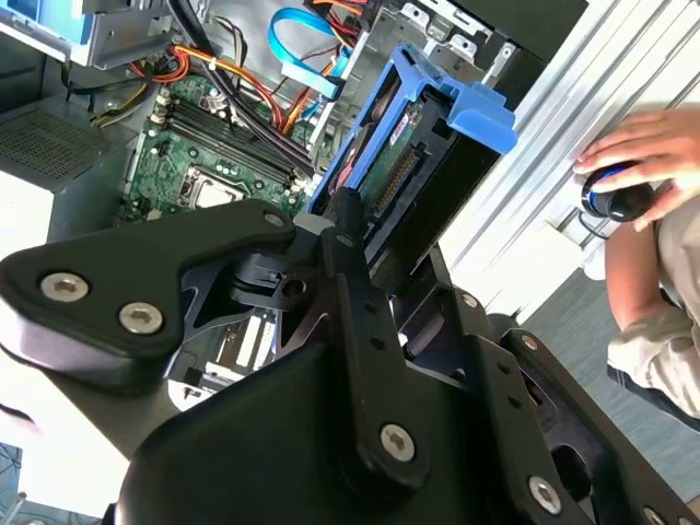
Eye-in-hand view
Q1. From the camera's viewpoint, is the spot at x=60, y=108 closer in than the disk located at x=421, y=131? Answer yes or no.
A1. no

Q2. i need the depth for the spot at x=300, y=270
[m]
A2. 0.114 metres

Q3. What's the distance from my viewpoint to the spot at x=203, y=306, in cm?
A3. 10.4 centimetres

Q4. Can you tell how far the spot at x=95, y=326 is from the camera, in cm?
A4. 6.3 centimetres

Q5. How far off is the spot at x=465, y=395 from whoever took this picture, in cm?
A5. 9.0 centimetres

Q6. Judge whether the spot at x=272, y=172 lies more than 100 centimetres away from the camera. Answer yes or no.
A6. no

